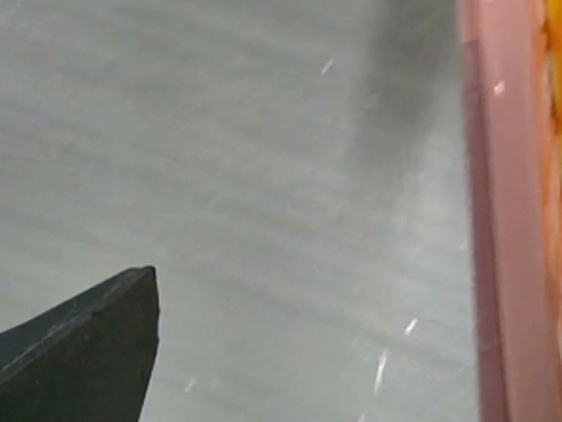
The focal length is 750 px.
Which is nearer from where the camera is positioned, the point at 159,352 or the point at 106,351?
the point at 106,351

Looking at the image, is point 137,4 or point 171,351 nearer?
point 137,4

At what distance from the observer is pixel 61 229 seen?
33.3 centimetres

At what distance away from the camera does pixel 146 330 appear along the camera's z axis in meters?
0.149

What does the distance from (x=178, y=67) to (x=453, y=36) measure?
0.353 ft

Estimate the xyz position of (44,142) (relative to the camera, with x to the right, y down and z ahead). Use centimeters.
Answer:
(-9.7, -2.9, 32.4)

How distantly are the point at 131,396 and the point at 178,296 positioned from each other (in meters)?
0.186

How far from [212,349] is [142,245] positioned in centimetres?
5.3

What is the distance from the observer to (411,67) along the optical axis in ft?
0.889

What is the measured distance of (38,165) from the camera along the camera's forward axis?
0.328 meters

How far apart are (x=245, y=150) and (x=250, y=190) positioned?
0.016 metres

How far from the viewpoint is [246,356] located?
324 millimetres

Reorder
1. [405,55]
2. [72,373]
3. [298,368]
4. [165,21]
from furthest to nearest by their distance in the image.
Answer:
[298,368]
[165,21]
[405,55]
[72,373]

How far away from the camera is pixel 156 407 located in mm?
344

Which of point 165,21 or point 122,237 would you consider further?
point 122,237

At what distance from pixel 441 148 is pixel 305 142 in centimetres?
5.3

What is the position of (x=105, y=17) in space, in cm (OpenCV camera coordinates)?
(-6.8, -7.6, 30.1)

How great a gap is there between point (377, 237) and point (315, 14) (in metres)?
0.089

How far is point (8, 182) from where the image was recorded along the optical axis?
1.096ft

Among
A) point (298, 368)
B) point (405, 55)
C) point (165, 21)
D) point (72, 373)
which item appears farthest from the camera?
point (298, 368)

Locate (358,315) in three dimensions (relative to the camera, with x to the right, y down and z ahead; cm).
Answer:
(3.2, 4.2, 30.3)

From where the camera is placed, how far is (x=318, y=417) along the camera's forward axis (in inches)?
12.65

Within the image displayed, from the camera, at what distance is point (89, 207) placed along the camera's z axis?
32.6 centimetres
